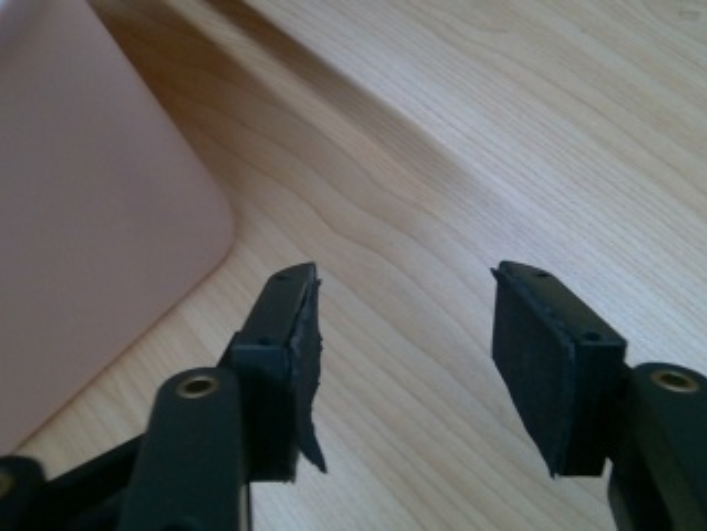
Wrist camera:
From the look of it, the surface at x=129, y=204 is 14.8 cm from the camera.
From the look of it, the surface at x=336, y=461 is 17.2 cm from the camera.
From the look of it, the surface at x=140, y=240 is 16.0 cm from the camera.
